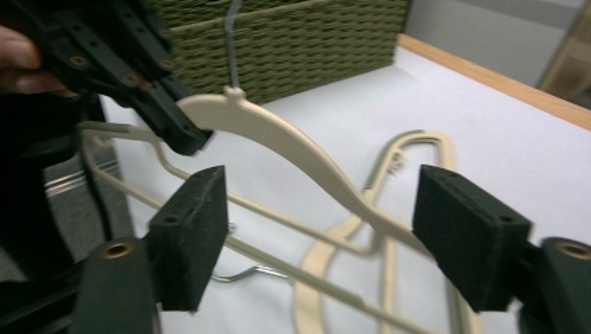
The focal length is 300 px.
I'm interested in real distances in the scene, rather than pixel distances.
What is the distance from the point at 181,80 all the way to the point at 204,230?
1.017ft

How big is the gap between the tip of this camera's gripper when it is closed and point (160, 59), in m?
0.125

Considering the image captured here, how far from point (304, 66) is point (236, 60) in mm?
100

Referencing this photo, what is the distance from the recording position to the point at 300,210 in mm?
285

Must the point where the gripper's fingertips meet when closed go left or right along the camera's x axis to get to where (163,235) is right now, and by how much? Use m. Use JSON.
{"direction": "left", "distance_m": 0.040}

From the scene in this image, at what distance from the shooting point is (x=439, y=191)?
0.306 feet

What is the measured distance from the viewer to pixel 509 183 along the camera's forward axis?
303mm

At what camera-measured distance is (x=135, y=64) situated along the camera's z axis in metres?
0.176

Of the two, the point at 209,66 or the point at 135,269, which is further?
the point at 209,66

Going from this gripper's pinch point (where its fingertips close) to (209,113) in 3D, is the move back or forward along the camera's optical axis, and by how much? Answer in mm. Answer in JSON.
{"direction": "forward", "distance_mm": 45}

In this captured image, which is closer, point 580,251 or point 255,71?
point 580,251

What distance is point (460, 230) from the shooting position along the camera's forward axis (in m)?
0.085

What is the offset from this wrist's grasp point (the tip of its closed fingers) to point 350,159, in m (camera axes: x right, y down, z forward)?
(0.053, -0.015, 0.223)

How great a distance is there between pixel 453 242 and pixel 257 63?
1.132 ft

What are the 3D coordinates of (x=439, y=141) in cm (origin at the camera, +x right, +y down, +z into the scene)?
(16.6, -2.9, 34.6)

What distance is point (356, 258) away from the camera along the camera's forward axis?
9.75 inches

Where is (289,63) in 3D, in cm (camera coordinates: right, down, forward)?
(-0.7, -13.8, 40.5)

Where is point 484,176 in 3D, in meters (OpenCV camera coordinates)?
(0.196, 0.010, 0.312)

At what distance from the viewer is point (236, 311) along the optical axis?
8.63 inches

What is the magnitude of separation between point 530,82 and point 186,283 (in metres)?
1.637

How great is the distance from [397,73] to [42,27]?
450mm

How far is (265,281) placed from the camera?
235mm

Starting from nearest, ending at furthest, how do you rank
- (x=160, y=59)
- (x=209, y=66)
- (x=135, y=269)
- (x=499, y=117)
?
1. (x=135, y=269)
2. (x=160, y=59)
3. (x=209, y=66)
4. (x=499, y=117)

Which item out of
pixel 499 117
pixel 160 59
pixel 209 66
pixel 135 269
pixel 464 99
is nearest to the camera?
pixel 135 269

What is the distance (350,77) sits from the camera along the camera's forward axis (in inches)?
18.64

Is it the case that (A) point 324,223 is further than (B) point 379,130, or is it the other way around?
(B) point 379,130

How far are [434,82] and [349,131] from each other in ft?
0.607
